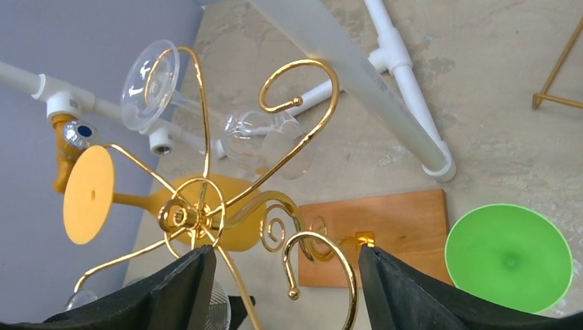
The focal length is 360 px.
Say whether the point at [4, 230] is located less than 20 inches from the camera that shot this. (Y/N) N.
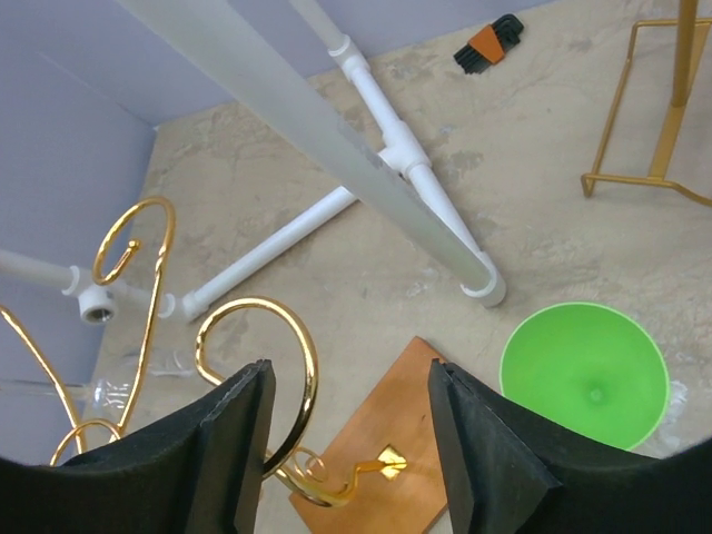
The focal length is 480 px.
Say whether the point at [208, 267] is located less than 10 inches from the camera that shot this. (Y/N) N.
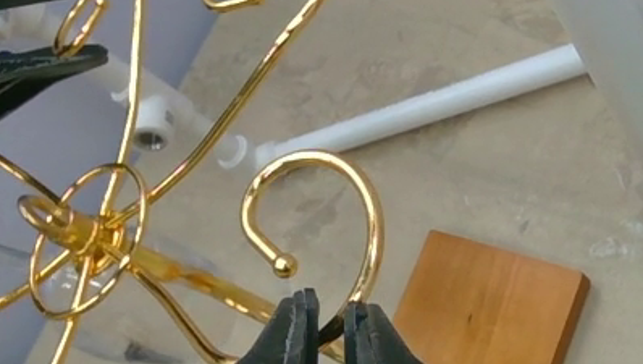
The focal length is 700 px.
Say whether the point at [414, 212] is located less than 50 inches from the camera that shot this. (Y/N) Y.
